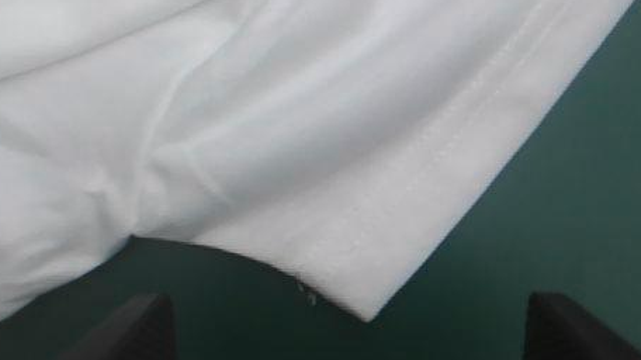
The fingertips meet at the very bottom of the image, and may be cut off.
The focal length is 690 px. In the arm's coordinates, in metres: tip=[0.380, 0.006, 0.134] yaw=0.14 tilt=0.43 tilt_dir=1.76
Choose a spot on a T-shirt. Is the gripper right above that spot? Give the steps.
T-shirt: at (280, 61)
Spot straight below the gripper: (345, 303)
Gap right in the picture ≈ -0.018 m
Gap up in the picture ≈ 0.060 m
Picture right, in the arm's axes = (cos(yaw), sin(yaw)) = (cos(0.14), sin(0.14)) = (0.990, 0.140)
Picture up, in the arm's axes = (-sin(yaw), cos(yaw)) = (-0.140, 0.990)
Move = gap right × picture right + gap up × picture up = -0.018 × (0.990, 0.140) + 0.060 × (-0.140, 0.990) = (-0.026, 0.057) m
Target = tip + move = (0.380, 0.006) + (-0.026, 0.057) = (0.354, 0.063) m
Length of the move = √((-0.026)² + 0.057²) = 0.063 m
Lined up (within 0.02 m)? 0.063 ≥ 0.02, so no
